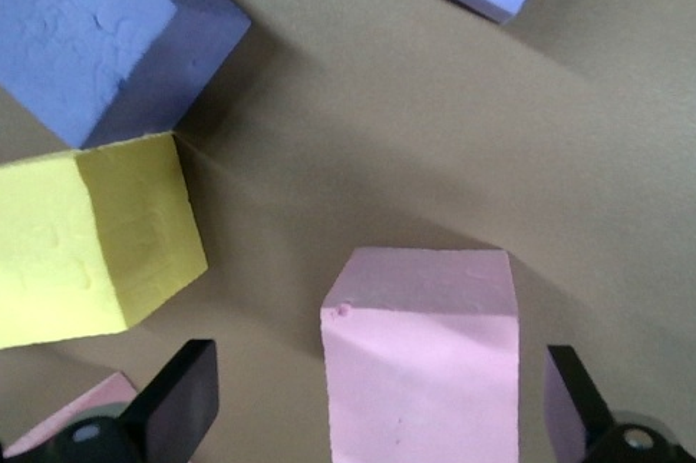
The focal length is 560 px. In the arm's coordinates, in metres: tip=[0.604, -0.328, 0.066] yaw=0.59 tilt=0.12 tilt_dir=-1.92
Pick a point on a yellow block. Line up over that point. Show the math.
Yellow block: at (75, 242)
Where the gripper would land: (386, 356)
Offset right in the picture ≈ -0.104 m
Offset up in the picture ≈ 0.033 m
Picture right, in the arm's axes = (cos(yaw), sin(yaw)) = (cos(0.59), sin(0.59)) = (0.831, 0.556)
Picture up, in the arm's axes = (-sin(yaw), cos(yaw)) = (-0.556, 0.831)
Move = offset right × picture right + offset up × picture up = -0.104 × (0.831, 0.556) + 0.033 × (-0.556, 0.831) = (-0.105, -0.030) m
Goal = tip + move = (0.604, -0.328) + (-0.105, -0.030) = (0.499, -0.358) m
Distance to move = √((-0.105)² + (-0.030)²) = 0.109 m
Already lined up (within 0.02 m)? 0.109 ≥ 0.02, so no
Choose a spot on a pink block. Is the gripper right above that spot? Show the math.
Pink block: at (421, 367)
Where the gripper would land: (386, 356)
Offset right in the picture ≈ 0.011 m
Offset up in the picture ≈ -0.003 m
Picture right, in the arm's axes = (cos(yaw), sin(yaw)) = (cos(0.59), sin(0.59)) = (0.831, 0.556)
Picture up, in the arm's axes = (-sin(yaw), cos(yaw)) = (-0.556, 0.831)
Move = offset right × picture right + offset up × picture up = 0.011 × (0.831, 0.556) + (-0.003) × (-0.556, 0.831) = (0.011, 0.004) m
Goal = tip + move = (0.604, -0.328) + (0.011, 0.004) = (0.615, -0.324) m
Distance to move = √(0.011² + 0.004²) = 0.012 m
Lined up (within 0.02 m)? 0.012 < 0.02, so yes
